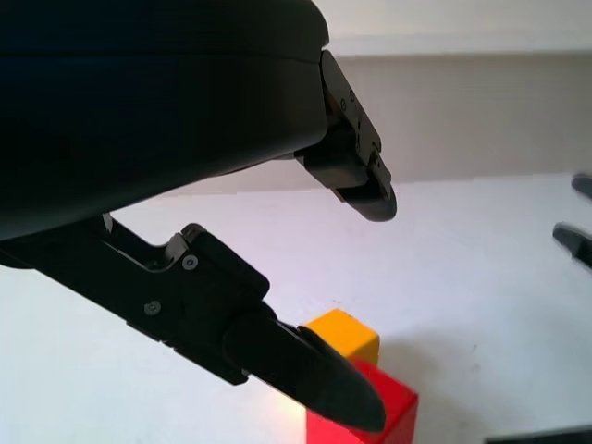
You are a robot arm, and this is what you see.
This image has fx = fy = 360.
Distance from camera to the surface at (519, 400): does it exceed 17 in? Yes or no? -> No.
